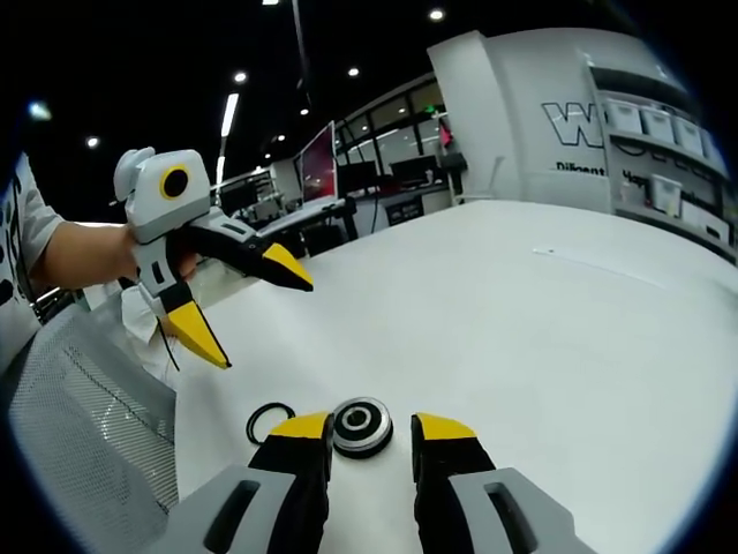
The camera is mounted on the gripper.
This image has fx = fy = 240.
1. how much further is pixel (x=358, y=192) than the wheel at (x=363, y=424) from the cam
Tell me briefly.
Looks like 225.6 centimeters.
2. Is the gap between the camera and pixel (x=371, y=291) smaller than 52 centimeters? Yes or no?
Yes
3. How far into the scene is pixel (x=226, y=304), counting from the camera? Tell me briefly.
About 45.1 centimeters.
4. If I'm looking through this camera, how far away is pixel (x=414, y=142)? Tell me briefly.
Roughly 299.6 centimeters from the viewpoint.
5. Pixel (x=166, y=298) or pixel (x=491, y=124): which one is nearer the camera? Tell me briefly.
Pixel (x=166, y=298), it seems.
